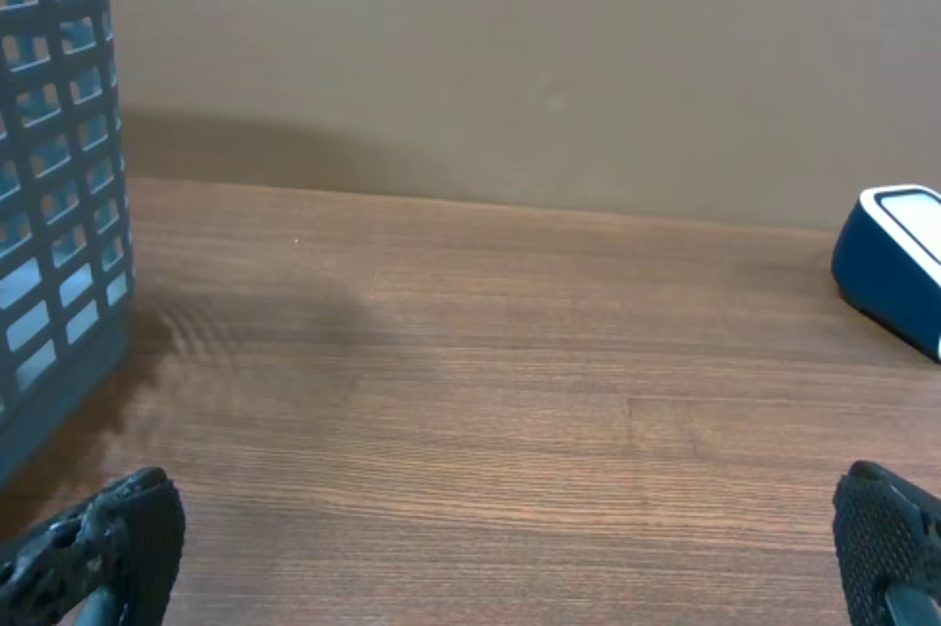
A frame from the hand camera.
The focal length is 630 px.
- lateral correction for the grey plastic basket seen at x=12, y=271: left
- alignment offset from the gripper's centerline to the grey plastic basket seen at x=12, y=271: left: 20.7cm / down: 3.9cm
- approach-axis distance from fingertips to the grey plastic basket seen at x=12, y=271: 16.3cm
